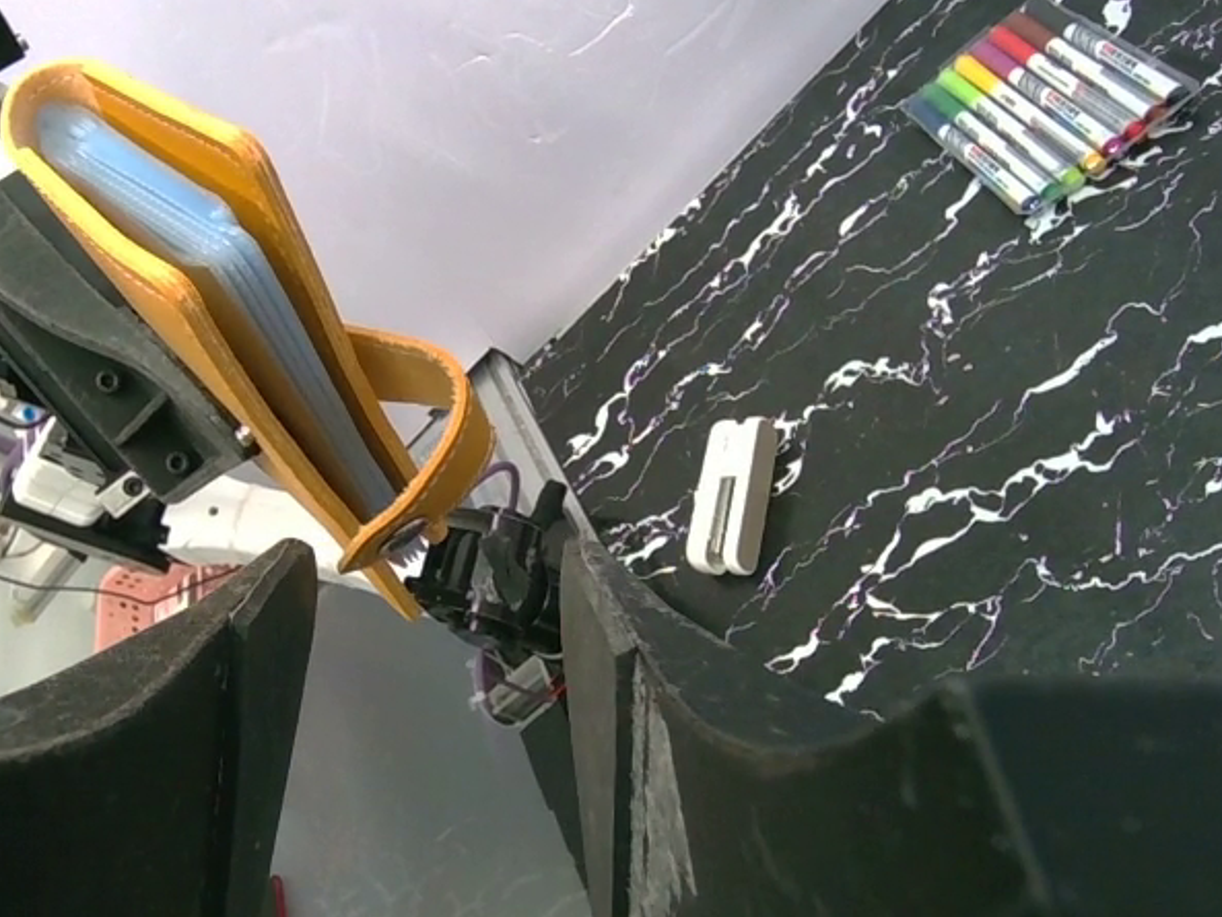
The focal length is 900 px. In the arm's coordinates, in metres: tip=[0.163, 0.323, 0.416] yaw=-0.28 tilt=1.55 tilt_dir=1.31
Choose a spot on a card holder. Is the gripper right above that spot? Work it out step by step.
Card holder: at (184, 310)
Where the gripper would land: (1118, 905)
Error right in the picture ≈ 0.006 m, after correcting for the viewing angle (in raw pixels, the point is left of the landing spot)
Error up in the picture ≈ 0.015 m
Picture right, in the arm's axes = (cos(yaw), sin(yaw)) = (cos(-0.28), sin(-0.28)) = (0.961, -0.276)
Picture up, in the arm's axes = (-sin(yaw), cos(yaw)) = (0.276, 0.961)
Move = error right × picture right + error up × picture up = 0.006 × (0.961, -0.276) + 0.015 × (0.276, 0.961) = (0.010, 0.013) m
New position = tip + move = (0.163, 0.323) + (0.010, 0.013) = (0.173, 0.336) m
Length of the move = √(0.010² + 0.013²) = 0.016 m
Lined up (within 0.02 m)? 0.016 < 0.02, so yes
